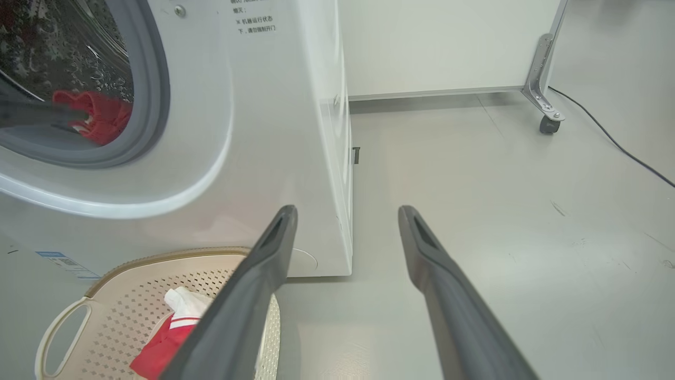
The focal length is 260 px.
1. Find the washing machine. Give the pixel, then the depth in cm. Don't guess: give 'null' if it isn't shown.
253,132, 24 cm
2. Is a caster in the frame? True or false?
true
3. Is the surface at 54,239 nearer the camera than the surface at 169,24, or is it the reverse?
the surface at 169,24
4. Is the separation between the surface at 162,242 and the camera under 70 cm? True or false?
true
